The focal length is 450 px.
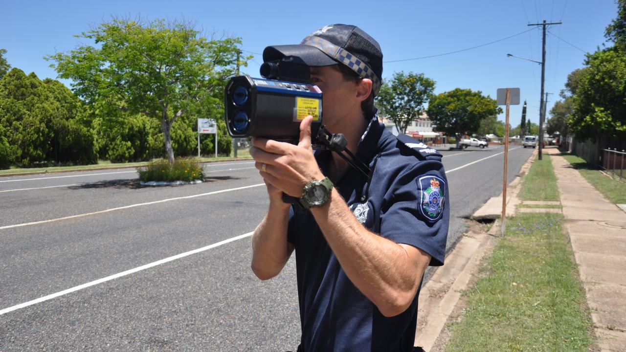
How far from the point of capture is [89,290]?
15.0ft

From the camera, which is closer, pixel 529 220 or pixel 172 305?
pixel 172 305

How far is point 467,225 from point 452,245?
5.91ft

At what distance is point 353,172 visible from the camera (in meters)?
1.45

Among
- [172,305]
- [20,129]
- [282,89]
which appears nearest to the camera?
[282,89]

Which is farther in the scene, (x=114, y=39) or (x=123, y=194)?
(x=114, y=39)

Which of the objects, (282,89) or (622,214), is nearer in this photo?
(282,89)

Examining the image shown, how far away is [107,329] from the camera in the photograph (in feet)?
12.0

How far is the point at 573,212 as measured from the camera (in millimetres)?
9211

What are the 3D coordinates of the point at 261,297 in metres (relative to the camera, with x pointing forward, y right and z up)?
(4.46, -0.51, -1.21)

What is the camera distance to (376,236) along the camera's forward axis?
47.3 inches

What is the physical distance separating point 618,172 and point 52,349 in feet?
63.5

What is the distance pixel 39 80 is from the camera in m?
22.8

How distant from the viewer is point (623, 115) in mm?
19562

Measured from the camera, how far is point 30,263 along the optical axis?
18.1 ft

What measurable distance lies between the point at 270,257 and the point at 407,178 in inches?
23.1

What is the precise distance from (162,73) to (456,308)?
42.2 ft

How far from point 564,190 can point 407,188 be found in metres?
13.9

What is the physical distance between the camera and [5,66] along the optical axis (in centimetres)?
4472

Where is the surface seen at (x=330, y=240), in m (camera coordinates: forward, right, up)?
(1.17, 0.05, -0.17)

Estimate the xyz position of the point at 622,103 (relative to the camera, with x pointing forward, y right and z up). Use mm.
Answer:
(19234, 13318, 3122)

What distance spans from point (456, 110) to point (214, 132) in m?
33.3

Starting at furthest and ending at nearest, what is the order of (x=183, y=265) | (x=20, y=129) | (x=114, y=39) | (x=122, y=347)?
1. (x=20, y=129)
2. (x=114, y=39)
3. (x=183, y=265)
4. (x=122, y=347)
